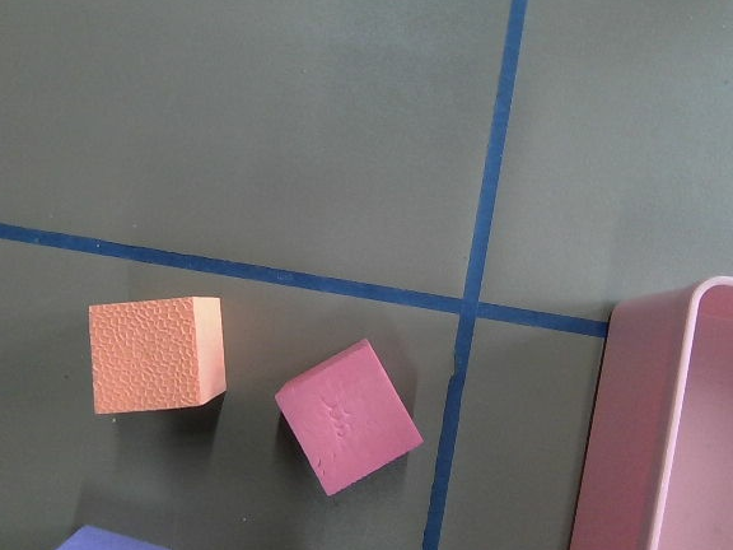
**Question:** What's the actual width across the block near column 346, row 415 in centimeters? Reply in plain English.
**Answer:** To fit around the block near column 346, row 415, the fingers should spread 5.9 centimetres.

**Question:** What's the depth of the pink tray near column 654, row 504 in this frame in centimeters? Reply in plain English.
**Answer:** The z-distance from the camera to the pink tray near column 654, row 504 is 27.4 centimetres.

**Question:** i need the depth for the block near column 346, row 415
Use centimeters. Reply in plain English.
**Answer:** From where the picture was taken, the block near column 346, row 415 is about 31.9 centimetres away.

